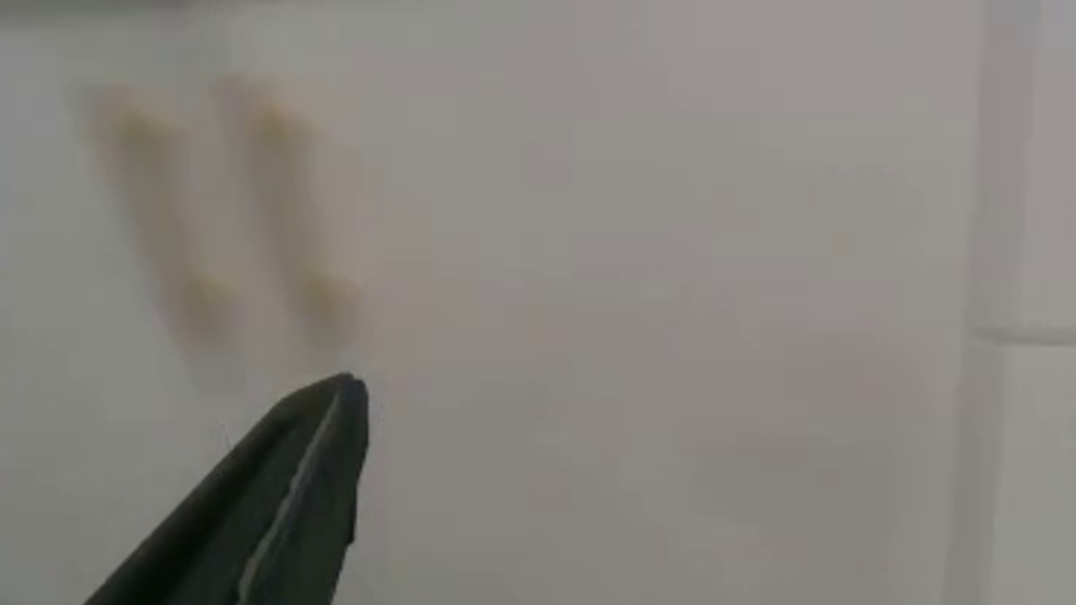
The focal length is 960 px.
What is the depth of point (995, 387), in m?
0.470
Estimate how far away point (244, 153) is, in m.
0.477
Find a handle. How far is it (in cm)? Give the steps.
Pixel: (144, 135)
Edge pixels: (131, 92), (202, 327)
Span in the image = sqrt((202 - 131)^2 + (327 - 92)^2) = 245 px
True span ≈ 12.9 cm
Depth = focal length * true span / span in the image = 960 * 12.9 / 245 = 50.5 cm
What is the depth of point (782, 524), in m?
0.537
